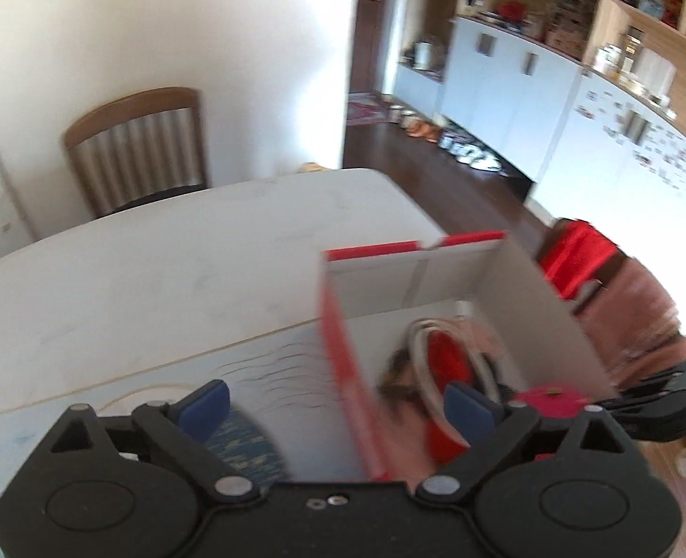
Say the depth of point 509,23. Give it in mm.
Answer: Approximately 1610 millimetres.
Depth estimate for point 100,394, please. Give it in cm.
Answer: Close to 28.3 centimetres.
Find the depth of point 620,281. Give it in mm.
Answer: Somewhere near 463 millimetres.
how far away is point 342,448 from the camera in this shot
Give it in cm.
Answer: The depth is 28.1 centimetres.
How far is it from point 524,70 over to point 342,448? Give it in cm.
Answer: roughly 207.7 centimetres
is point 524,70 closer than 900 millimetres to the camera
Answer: No.
